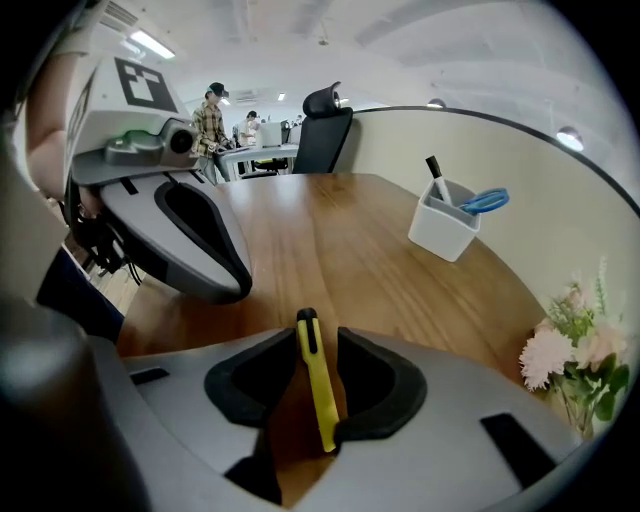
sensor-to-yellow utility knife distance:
7.8 centimetres
